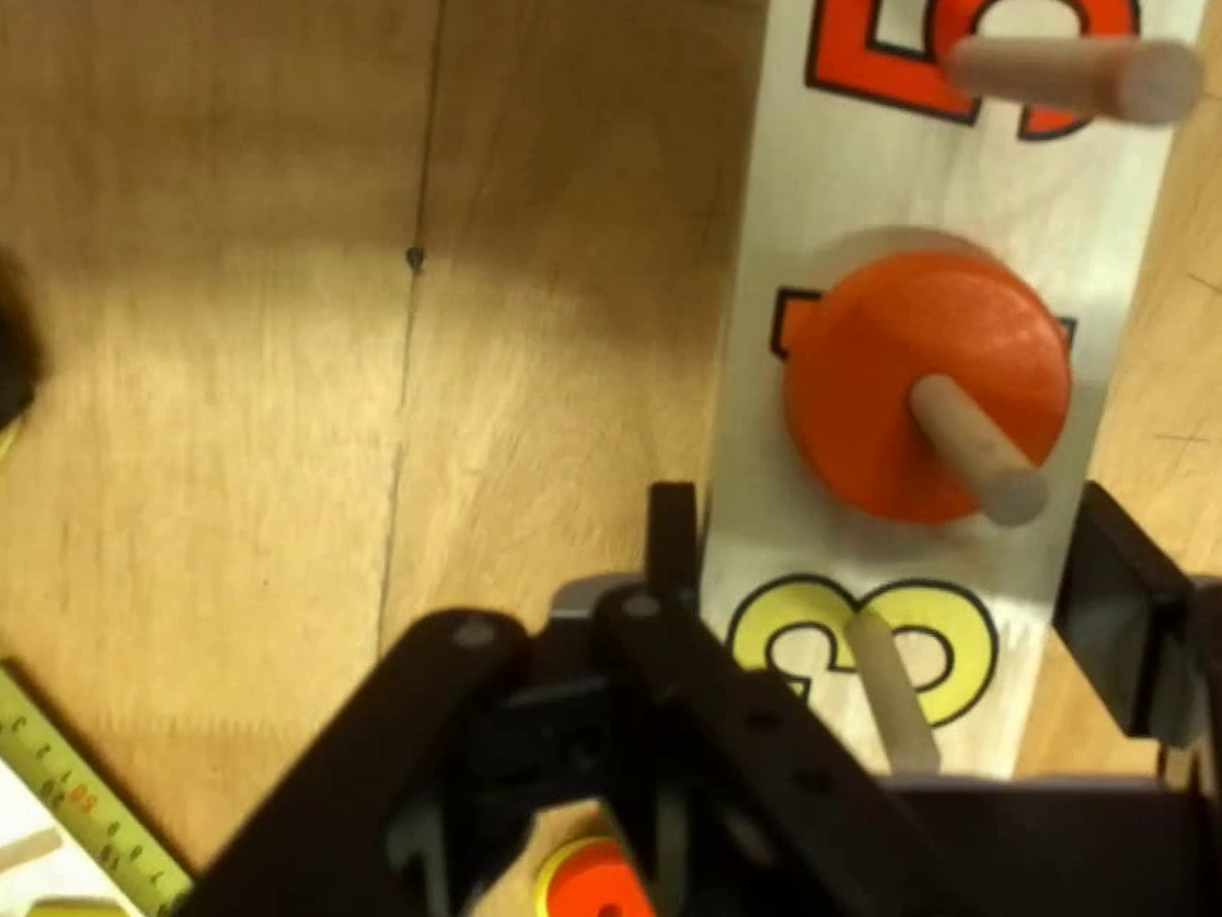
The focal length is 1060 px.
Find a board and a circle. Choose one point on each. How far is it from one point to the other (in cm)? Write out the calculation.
Board: pixel (867, 188), depth ≈ 13.8 cm
Circle: pixel (867, 384), depth ≈ 14.0 cm
Offset across the image ≈ 2.6 cm
Depth offset = 14.0 - 13.8 = 0.2 cm
Straight-line distance = √(offset across the image² + depth offset²) = √(2.6² + 0.2²) = 2.6 cm
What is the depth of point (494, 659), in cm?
11.0
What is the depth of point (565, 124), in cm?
24.5
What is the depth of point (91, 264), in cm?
24.2
